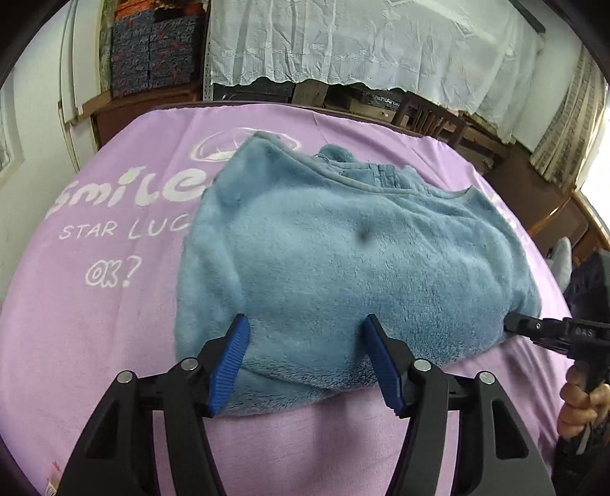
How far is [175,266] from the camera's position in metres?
0.162

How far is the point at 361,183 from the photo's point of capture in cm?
20.0

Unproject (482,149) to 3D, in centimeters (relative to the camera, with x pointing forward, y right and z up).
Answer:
(107.3, 114.3, 71.7)

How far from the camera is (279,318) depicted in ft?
0.398

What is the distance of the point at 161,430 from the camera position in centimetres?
9.0

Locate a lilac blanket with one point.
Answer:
[95,324]

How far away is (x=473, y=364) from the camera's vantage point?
0.491 feet

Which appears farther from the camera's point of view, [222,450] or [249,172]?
[249,172]

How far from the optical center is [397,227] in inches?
6.63

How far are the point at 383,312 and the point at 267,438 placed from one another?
101 millimetres

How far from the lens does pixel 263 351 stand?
0.111m

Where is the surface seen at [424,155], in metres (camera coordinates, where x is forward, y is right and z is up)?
(0.446, 0.268, 0.239)

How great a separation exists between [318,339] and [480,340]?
0.440ft

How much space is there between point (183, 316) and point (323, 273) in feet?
0.270

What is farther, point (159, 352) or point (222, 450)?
point (159, 352)

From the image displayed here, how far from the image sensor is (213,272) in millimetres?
121

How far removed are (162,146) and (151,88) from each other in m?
1.052

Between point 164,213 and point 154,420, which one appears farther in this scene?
point 164,213
